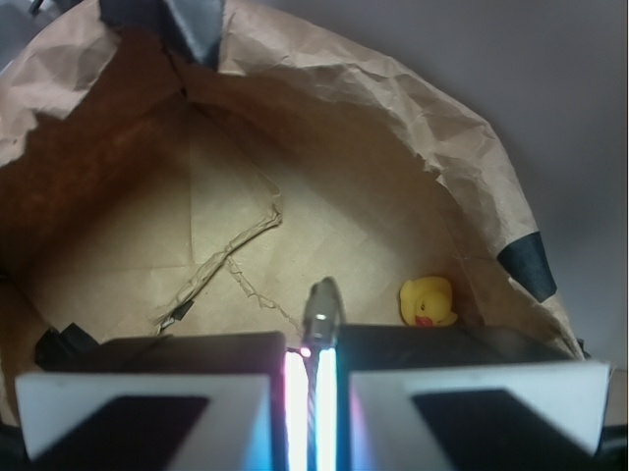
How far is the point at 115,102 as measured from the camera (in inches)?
6.50

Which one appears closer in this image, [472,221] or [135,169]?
[472,221]

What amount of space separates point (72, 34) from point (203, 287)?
0.450 ft

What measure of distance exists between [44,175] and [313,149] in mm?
154

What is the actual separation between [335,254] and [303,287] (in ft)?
0.10

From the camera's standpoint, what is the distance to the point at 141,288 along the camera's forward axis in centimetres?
18.8

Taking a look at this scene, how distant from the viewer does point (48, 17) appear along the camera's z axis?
0.23 m

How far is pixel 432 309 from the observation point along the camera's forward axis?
0.20m

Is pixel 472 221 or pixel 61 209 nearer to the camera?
pixel 472 221

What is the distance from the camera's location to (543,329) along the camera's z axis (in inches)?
4.09

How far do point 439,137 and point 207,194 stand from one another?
0.452 feet

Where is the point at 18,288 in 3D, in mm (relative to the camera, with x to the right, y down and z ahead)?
(-167, 29, 180)

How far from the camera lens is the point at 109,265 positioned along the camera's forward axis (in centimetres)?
18.8

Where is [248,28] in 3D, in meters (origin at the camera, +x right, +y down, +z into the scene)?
(-0.017, -0.072, 0.107)

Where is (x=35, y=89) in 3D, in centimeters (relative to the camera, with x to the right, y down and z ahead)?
(-8.4, -4.8, 9.5)

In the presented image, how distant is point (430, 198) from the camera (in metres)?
0.17

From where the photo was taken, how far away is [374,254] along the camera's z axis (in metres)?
0.21

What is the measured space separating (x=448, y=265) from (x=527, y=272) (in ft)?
0.33

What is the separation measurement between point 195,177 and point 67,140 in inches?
2.83

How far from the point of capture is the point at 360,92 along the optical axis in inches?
4.58

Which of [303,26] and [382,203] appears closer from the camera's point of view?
[303,26]
